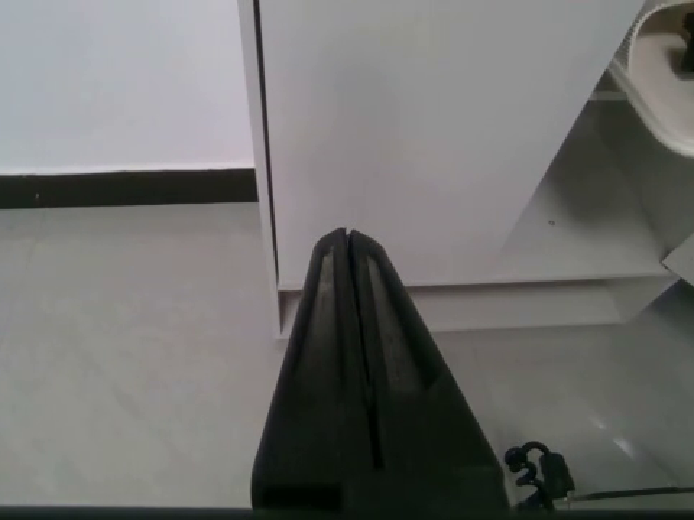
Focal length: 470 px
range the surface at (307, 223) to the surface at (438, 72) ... 164mm.
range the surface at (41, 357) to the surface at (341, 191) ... 450mm.
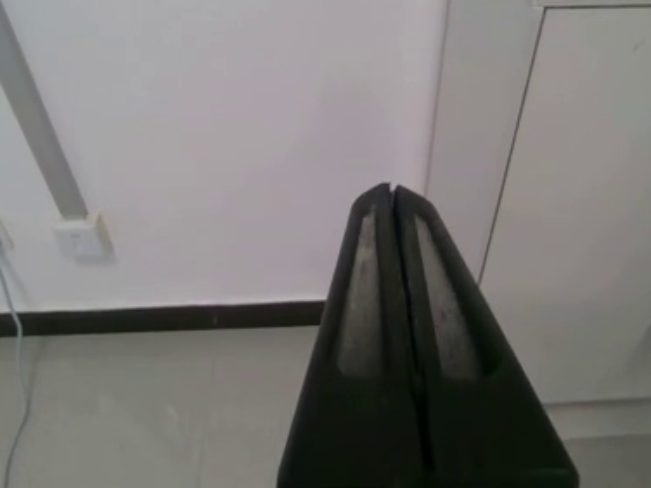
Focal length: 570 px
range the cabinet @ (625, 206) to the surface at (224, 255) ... 592mm.
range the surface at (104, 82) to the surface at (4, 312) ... 509mm.
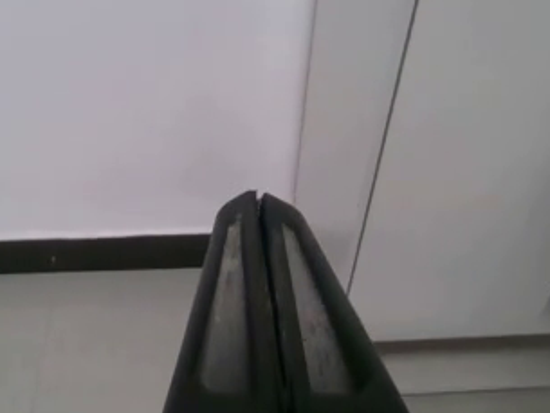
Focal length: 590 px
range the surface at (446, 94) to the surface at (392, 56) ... 59mm.
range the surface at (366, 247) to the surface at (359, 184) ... 68mm.
